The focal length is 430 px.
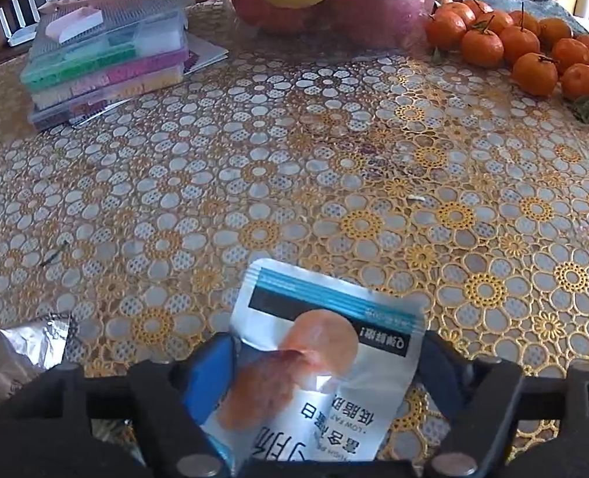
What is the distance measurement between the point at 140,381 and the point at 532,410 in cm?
8.1

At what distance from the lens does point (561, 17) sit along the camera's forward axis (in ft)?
1.244

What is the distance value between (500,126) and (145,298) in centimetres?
23.7

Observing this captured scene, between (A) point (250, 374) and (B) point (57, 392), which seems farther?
(A) point (250, 374)

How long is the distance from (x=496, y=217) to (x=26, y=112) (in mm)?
373

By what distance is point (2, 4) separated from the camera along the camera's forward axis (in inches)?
49.40

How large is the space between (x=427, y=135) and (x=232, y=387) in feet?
0.619

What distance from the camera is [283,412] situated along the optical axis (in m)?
0.133

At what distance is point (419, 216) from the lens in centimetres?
20.9

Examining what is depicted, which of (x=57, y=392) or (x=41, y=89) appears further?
(x=41, y=89)

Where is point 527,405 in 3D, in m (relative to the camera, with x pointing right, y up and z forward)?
(0.047, -0.034, 0.075)

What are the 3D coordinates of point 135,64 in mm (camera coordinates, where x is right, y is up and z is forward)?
(-119, 128, 286)

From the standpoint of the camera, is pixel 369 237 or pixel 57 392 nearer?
pixel 57 392

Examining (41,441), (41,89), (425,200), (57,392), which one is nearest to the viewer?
(41,441)

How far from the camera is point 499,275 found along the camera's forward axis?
0.598 feet

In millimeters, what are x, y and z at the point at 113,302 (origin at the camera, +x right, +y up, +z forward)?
(-84, -29, 187)

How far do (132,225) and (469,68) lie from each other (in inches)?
10.77

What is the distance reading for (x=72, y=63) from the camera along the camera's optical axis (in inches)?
10.54

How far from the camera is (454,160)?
0.769 feet

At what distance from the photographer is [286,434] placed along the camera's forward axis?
129 millimetres

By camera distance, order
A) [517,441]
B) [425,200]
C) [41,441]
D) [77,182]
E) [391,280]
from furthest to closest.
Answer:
[77,182], [425,200], [391,280], [517,441], [41,441]

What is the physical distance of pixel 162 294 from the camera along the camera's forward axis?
0.189 metres

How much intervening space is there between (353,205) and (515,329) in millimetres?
99
